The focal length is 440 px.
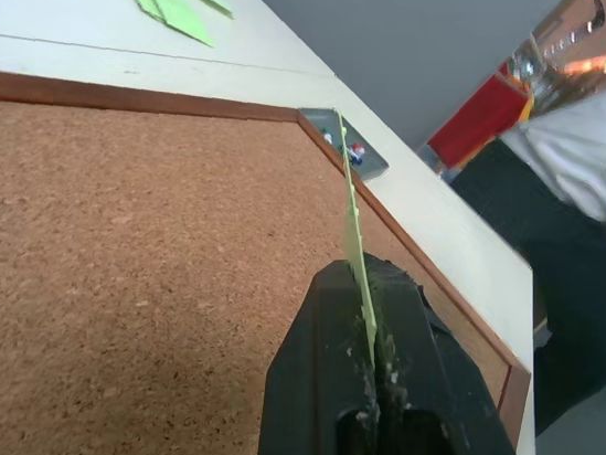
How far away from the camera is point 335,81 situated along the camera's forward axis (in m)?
0.69

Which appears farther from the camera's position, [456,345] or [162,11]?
[162,11]

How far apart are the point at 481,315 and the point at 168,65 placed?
32.7cm

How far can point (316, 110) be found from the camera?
17.44 inches

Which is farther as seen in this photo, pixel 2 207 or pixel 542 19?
pixel 542 19

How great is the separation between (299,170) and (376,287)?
25.2 cm

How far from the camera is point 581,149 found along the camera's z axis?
909 millimetres

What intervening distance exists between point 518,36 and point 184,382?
91.6cm

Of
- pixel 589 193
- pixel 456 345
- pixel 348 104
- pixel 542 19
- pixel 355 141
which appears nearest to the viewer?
pixel 456 345

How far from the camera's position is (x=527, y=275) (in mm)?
735

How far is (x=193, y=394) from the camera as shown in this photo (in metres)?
0.15

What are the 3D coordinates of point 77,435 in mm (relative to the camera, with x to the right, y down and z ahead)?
(-62, 58, 120)

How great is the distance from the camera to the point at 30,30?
0.843ft

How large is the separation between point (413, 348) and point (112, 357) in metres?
0.11

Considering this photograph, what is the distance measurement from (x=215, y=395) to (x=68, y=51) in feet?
0.75

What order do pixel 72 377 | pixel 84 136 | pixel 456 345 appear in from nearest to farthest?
pixel 456 345 < pixel 72 377 < pixel 84 136

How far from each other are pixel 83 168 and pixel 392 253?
212mm

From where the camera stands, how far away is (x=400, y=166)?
0.58 metres

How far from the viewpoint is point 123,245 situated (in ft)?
0.58

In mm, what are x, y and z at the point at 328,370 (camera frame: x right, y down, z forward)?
(4, 20, 60)

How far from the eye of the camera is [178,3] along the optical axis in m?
0.43

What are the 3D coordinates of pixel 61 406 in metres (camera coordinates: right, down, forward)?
(-0.068, 0.051, 0.123)
